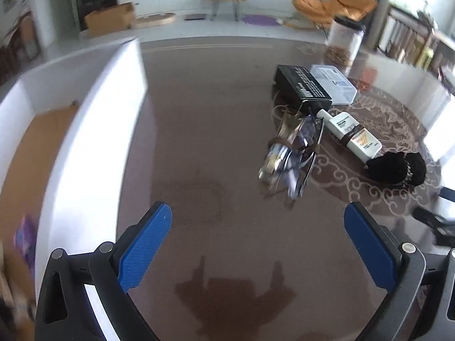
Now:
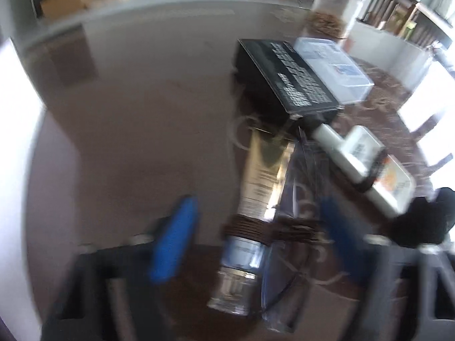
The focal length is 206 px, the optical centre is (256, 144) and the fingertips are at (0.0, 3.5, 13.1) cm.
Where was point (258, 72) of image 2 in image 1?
[286, 81]
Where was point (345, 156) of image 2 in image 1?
[333, 125]
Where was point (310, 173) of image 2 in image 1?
[314, 132]
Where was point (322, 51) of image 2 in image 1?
[326, 73]
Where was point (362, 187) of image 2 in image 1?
[344, 142]
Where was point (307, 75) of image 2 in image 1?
[314, 84]
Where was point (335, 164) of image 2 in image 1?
[330, 131]
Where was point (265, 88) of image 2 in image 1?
[290, 89]
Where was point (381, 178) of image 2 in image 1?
[356, 138]
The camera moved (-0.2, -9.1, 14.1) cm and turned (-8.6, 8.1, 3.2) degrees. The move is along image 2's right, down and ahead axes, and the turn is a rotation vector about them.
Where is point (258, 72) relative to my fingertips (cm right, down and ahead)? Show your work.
In image 1: (286, 81)
Lens distortion: too large to triangulate
Depth ≈ 17.2 cm
Right of the camera ≈ 0.2 cm
Down from the camera ≈ -6.3 cm
From the fingertips = (right, down, depth) − fingertips = (0.2, -6.3, 17.2) − (0.0, 3.5, 13.1) = (0.2, -9.8, 4.1) cm
Between the fingers? no
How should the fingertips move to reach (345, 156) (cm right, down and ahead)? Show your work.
In image 1: (333, 125)
Lens distortion: small
With the camera's turn undone = (333, 125) rotated by (8.6, -8.1, -3.2) degrees = (301, 91)
Shift in y = 91 − 156 = -65 px
Pixels from centre = 91 − 144 = -53 px
Depth = (focal length × move down − pixels from centre × move ahead) / shift = (206 × (-9.1) − (-53) × 14.1) / (-65) = (-1874.6 − (-747.3)) / (-65) = -1127.3 / (-65) = 17.3 cm
Right of the camera ≈ 8.0 cm
Down from the camera ≈ 1.1 cm
From the fingertips = (right, down, depth) − fingertips = (8.0, 1.1, 17.3) − (0.0, 3.5, 13.1) = (8.0, -2.4, 4.2) cm
Between the fingers? no
